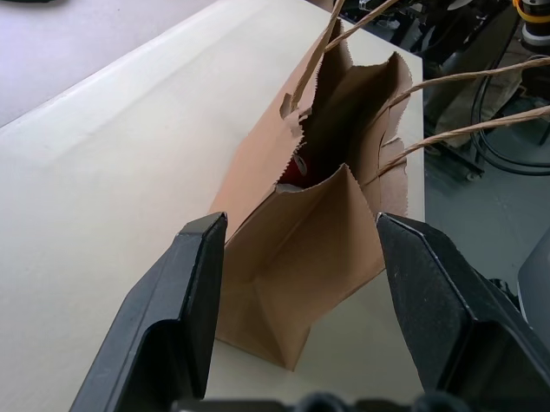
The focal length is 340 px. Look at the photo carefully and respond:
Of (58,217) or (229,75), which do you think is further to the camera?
(229,75)

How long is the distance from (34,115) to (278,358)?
0.915 ft

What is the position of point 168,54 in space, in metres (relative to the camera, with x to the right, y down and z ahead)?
(-0.126, -0.181, 0.404)

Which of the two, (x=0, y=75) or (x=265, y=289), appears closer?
(x=265, y=289)

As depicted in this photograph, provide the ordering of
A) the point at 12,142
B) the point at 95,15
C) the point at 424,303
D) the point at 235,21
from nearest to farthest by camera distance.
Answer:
1. the point at 424,303
2. the point at 12,142
3. the point at 95,15
4. the point at 235,21

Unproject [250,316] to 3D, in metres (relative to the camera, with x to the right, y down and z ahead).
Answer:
(-0.016, 0.070, 0.215)

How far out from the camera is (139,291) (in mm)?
66

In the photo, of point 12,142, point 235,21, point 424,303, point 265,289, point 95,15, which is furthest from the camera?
point 235,21

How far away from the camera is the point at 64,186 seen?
0.255m

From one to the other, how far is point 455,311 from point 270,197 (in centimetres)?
7.5

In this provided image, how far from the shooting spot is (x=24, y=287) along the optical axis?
20.6 cm

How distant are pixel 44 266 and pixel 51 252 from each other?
1.0 centimetres

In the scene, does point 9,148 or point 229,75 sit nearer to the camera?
point 9,148

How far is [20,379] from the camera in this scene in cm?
17.9

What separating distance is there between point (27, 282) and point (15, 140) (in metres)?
0.125

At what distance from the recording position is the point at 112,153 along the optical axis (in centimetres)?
28.8

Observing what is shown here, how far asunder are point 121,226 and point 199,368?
0.207 meters

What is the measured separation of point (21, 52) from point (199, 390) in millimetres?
392

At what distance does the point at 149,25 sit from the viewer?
1.417 ft

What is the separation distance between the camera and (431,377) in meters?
0.069

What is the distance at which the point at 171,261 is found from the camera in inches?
2.80

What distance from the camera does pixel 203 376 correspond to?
7.1 centimetres

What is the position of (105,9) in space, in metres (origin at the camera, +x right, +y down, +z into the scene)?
(-0.211, -0.244, 0.421)
